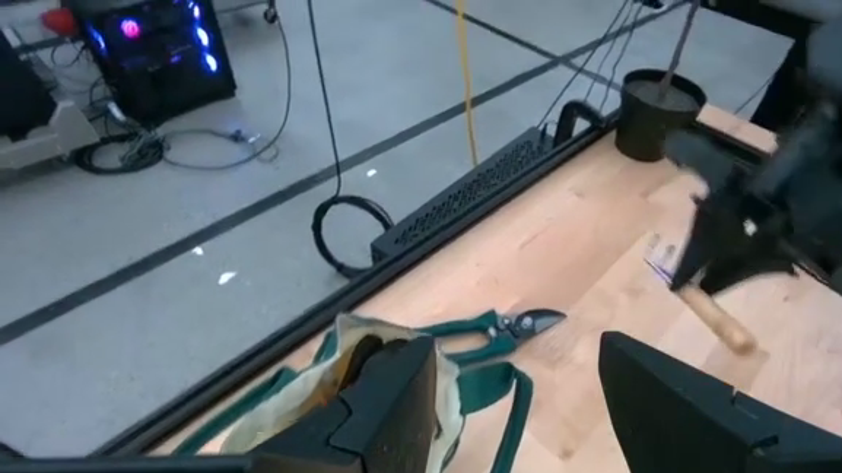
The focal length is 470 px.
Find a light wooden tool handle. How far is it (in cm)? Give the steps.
Location: (718, 320)
Edge pixels: (685, 286), (750, 351)
Span in the image = √((750 − 685)² + (351 − 286)²) = 92 px
Real span ≈ 6.7 cm
Distance = focal length × real span ÷ span in the image = 470 × 6.7 ÷ 92 = 34.2 cm
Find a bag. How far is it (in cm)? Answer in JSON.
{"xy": [472, 387], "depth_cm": 29.8}
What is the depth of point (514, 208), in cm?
62.8
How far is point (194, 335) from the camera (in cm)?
143.7
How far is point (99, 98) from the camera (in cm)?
202.4
